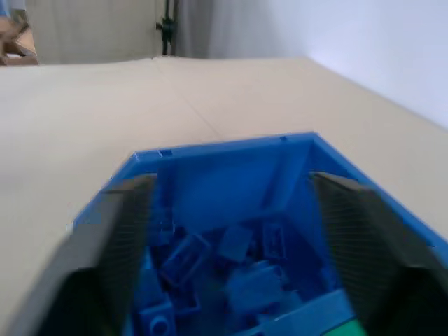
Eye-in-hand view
Query: Quick one: is the small blue block at <235, 241> under 10mm wide?
Result: nope
Query: What depth would a depth sensor at the camera report for the small blue block at <235, 241>?
Result: 200mm
